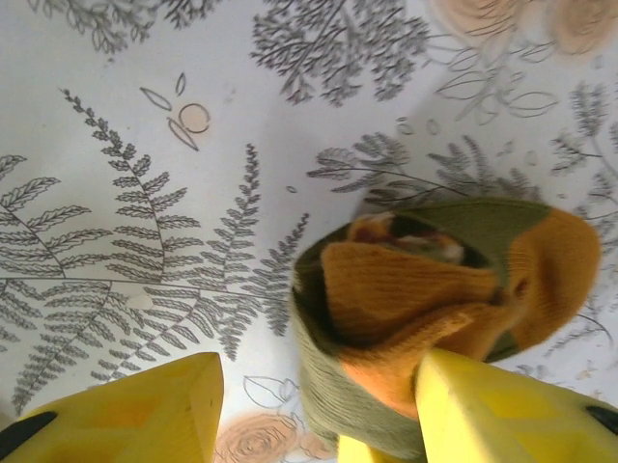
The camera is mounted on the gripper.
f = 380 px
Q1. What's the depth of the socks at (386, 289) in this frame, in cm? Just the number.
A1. 9.4

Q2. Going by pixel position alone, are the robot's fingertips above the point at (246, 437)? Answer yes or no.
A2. Yes.

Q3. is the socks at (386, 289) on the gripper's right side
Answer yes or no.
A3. Yes.

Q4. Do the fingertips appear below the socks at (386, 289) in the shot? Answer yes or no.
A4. Yes.

